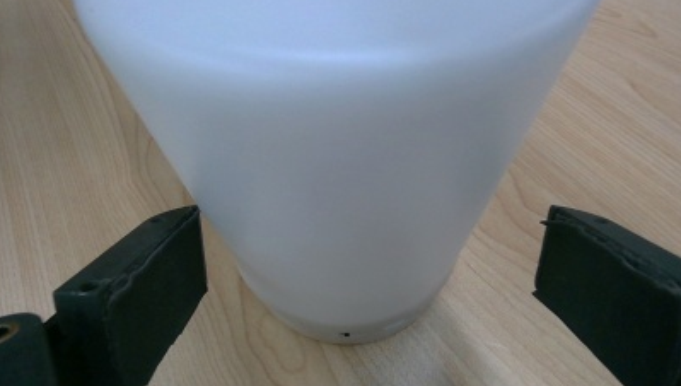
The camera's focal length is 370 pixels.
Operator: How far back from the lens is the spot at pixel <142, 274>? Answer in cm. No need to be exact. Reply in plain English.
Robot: Along the camera's viewing axis, the spot at pixel <142, 274> is 7 cm out.
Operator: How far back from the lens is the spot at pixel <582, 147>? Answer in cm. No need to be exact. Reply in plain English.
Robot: The spot at pixel <582, 147> appears at a camera distance of 18 cm.
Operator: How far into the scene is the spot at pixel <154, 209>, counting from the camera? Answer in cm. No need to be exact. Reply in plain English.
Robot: The spot at pixel <154, 209> is at a depth of 17 cm.
